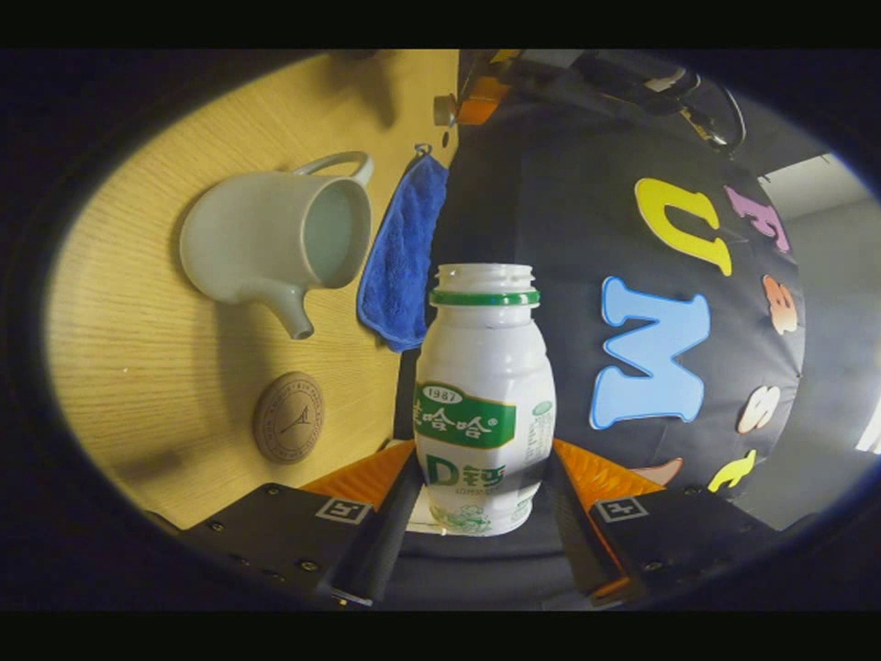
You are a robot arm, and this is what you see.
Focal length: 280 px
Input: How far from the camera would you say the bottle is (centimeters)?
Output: 9.2
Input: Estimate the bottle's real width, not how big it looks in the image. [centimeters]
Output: 5.5
